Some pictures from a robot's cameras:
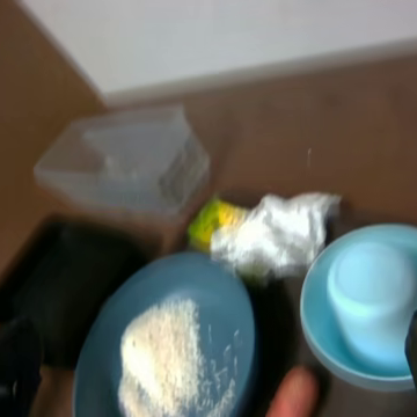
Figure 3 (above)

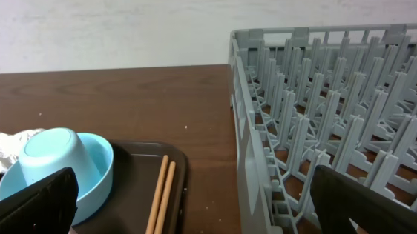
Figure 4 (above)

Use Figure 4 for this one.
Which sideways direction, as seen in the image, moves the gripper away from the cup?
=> right
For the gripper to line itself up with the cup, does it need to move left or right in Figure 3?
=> right
